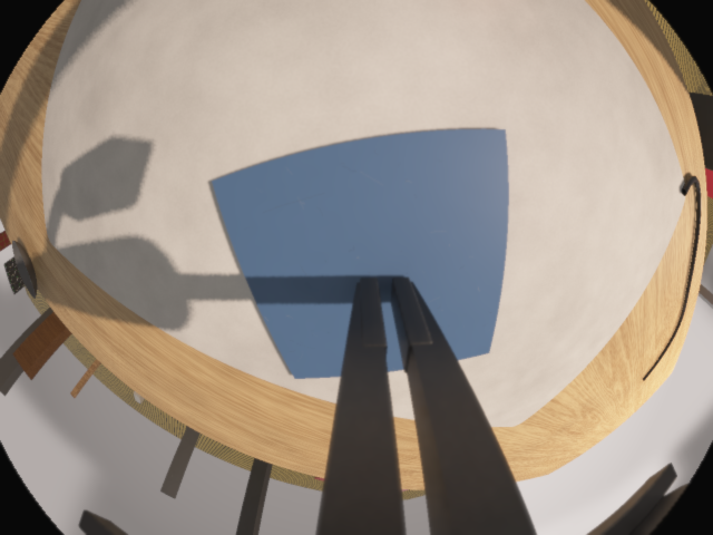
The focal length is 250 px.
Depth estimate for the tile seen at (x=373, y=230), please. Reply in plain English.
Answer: I'd estimate 8.4cm.
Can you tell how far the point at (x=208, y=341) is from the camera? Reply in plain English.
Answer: 11.7cm or so.
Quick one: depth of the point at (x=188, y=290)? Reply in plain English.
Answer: I'd estimate 10.1cm.
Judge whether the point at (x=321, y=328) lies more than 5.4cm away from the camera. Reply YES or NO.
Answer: YES
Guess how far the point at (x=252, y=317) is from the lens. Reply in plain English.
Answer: Roughly 10.7cm from the viewpoint.
